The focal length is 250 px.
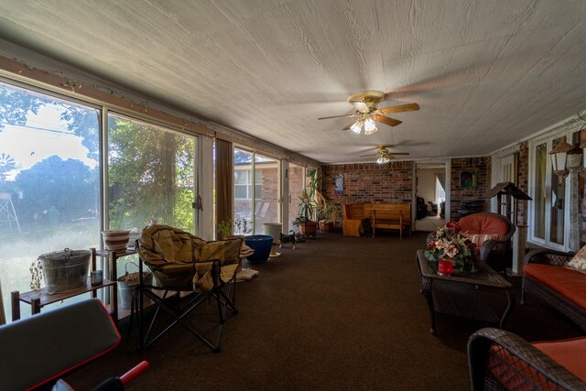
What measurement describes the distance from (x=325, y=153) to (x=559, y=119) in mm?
4154

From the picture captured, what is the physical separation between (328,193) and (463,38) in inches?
270

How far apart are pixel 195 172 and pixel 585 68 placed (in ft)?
13.6

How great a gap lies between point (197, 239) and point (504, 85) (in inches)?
133

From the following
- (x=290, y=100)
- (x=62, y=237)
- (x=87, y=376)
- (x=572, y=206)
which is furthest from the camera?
(x=572, y=206)

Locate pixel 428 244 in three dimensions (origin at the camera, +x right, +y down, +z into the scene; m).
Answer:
(1.46, 0.52, 2.68)

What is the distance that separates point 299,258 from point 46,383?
13.0ft

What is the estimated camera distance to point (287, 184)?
6262mm

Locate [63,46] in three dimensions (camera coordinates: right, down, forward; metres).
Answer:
(-1.66, -1.08, 1.79)

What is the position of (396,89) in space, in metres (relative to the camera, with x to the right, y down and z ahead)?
(1.03, -1.06, 2.47)

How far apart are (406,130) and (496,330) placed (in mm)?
3648

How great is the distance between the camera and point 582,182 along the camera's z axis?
314 cm

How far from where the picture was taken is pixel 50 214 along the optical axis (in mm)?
2053

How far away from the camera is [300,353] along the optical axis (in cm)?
183

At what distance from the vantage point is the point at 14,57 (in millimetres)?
1775

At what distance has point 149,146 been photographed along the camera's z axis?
2.91 metres

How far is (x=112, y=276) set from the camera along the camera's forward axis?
6.88 feet

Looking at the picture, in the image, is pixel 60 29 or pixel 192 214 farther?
pixel 192 214

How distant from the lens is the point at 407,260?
4316 mm

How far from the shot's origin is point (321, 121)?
357 centimetres

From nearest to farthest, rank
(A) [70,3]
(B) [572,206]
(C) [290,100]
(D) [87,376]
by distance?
(A) [70,3]
(D) [87,376]
(C) [290,100]
(B) [572,206]

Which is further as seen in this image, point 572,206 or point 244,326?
point 572,206

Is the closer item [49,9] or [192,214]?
[49,9]
